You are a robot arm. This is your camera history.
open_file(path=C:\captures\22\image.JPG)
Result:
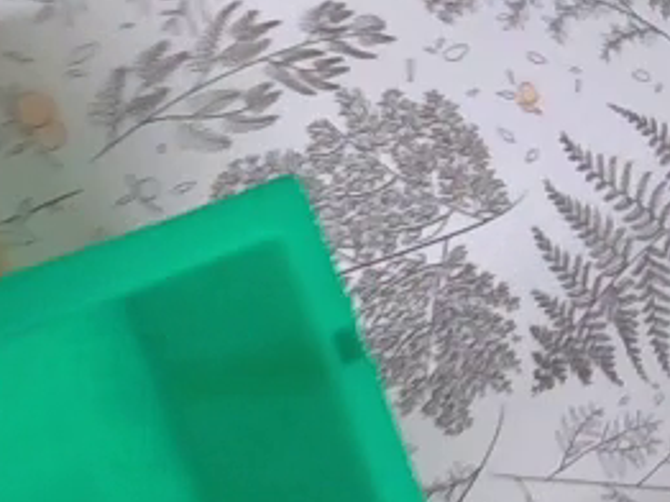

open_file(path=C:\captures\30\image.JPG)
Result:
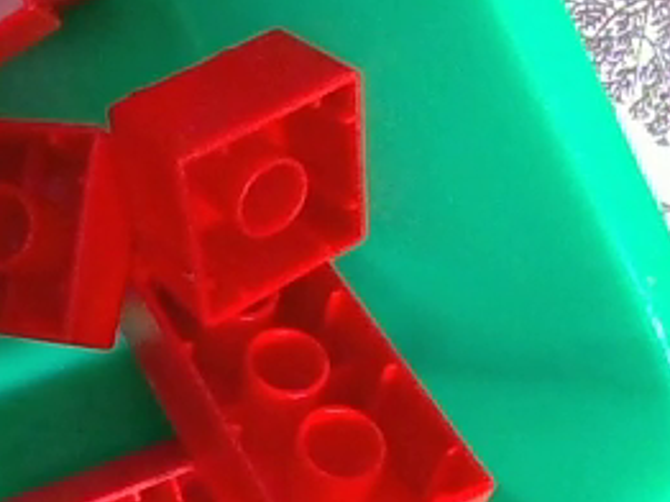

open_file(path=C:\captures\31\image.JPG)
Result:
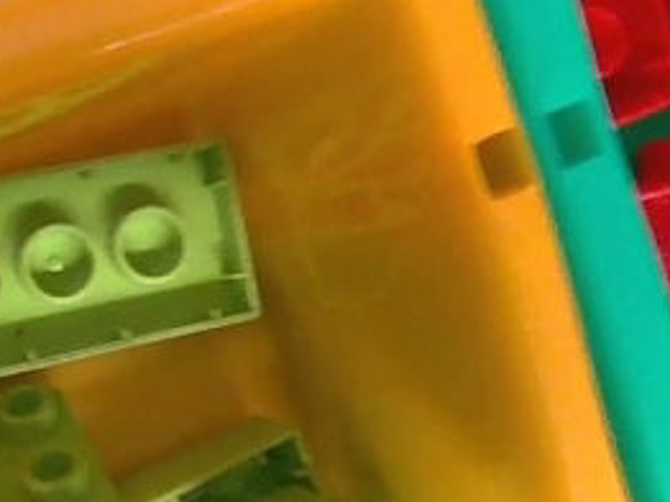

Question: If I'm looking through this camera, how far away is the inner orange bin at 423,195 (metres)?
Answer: 0.124 m.

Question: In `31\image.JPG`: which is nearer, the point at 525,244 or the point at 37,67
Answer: The point at 37,67.

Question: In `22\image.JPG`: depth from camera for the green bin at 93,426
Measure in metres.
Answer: 0.240 m.

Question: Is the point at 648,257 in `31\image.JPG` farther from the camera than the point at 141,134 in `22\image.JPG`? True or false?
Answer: False.

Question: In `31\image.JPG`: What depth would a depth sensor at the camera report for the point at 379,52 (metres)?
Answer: 0.122 m.

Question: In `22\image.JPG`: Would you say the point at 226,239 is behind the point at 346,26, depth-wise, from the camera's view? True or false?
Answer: False.

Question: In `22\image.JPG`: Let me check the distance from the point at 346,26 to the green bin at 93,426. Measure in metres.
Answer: 0.148 m.

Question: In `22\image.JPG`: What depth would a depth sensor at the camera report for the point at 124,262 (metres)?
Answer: 0.171 m.

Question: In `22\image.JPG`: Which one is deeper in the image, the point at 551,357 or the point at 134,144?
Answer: The point at 551,357.

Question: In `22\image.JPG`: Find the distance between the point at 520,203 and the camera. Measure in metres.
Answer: 0.342 m.

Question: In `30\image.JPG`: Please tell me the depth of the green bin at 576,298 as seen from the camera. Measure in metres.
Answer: 0.143 m.

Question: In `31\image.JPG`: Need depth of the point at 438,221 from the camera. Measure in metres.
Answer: 0.124 m.

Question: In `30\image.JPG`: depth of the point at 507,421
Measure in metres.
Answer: 0.172 m.

